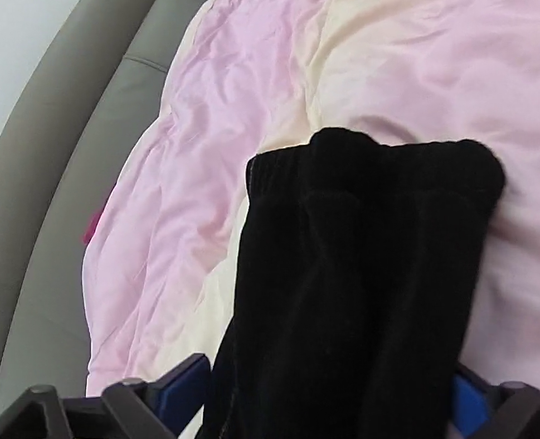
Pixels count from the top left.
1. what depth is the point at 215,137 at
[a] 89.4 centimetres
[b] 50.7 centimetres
b
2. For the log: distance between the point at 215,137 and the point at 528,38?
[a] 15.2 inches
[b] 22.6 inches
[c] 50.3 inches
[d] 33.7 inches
a
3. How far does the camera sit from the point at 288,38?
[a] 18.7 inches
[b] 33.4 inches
a
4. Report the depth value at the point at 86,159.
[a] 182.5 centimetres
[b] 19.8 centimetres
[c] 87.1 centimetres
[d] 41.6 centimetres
c
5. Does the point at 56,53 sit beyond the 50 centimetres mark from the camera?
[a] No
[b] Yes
b
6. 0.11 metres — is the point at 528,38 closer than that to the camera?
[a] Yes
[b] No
b
